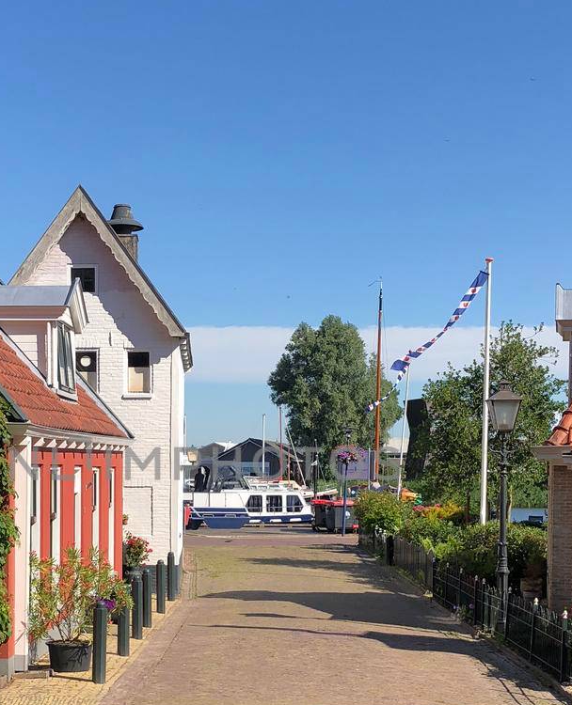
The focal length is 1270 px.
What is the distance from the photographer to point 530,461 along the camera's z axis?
1555 inches

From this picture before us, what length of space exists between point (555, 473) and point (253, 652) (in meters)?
6.31

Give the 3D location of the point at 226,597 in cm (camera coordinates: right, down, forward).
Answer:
(-127, 523, 2680)

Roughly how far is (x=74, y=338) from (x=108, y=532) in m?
9.96

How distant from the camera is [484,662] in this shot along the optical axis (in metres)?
17.6

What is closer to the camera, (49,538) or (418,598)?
(49,538)

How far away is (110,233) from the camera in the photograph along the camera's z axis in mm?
31604

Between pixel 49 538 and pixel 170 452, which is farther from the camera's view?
pixel 170 452

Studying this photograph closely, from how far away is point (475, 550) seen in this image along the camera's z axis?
2632 cm

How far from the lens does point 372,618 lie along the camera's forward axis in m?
23.0

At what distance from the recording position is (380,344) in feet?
228

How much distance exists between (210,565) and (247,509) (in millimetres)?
26000

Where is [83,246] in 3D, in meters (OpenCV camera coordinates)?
(-5.11, -2.66, 31.99)

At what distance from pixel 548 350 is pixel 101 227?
49.5ft

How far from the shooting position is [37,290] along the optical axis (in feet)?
62.3

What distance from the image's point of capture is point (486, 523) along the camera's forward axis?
106ft

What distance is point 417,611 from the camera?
24478mm

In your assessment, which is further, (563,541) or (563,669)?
(563,541)

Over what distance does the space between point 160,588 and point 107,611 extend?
8.57 metres

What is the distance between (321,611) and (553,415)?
15.8 metres

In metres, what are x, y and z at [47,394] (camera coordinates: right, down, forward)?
(-3.51, 0.61, 18.49)

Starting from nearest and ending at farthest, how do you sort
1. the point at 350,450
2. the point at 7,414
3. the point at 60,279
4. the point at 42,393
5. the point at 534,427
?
the point at 7,414
the point at 42,393
the point at 60,279
the point at 534,427
the point at 350,450

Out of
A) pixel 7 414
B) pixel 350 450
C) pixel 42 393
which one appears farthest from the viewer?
pixel 350 450
